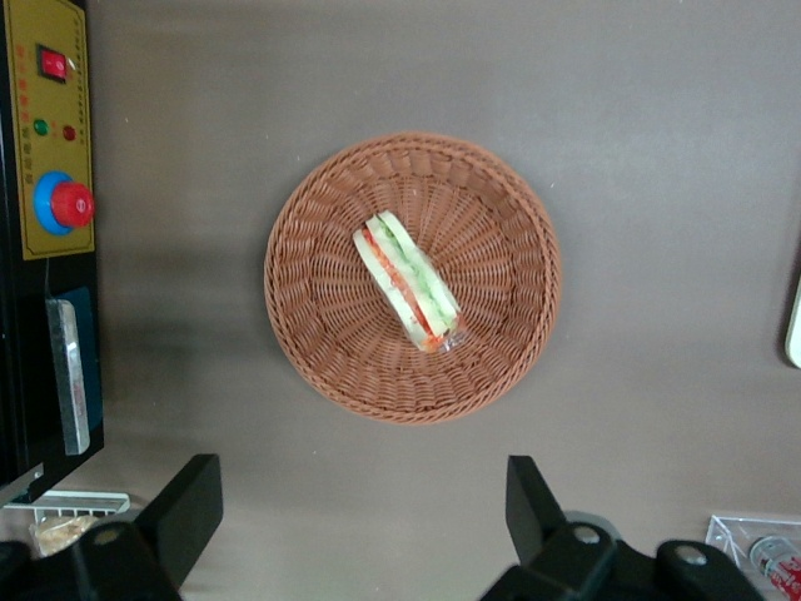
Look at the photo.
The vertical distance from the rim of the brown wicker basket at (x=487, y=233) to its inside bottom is 4.4 cm.
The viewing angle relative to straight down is 13 degrees.
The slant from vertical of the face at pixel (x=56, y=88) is 1 degree.
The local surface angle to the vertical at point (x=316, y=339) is 37 degrees.
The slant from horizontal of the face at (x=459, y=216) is 3 degrees.
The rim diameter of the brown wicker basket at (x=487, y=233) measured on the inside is 27.7 cm.
